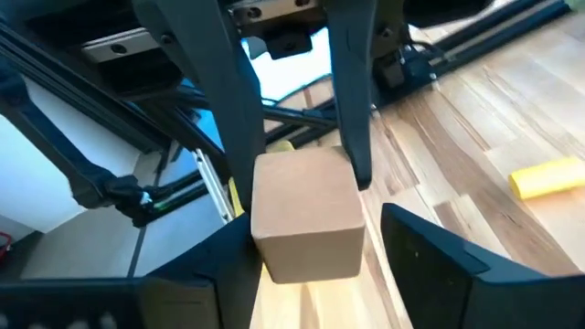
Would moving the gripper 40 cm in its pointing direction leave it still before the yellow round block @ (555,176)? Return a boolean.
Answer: false
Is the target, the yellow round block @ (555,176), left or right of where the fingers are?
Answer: For the yellow round block @ (555,176), it's right.
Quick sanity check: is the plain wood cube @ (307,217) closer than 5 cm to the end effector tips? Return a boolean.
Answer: true
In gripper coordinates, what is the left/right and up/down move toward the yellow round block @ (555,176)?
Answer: Go 26.7 cm to the right and 6.8 cm down.
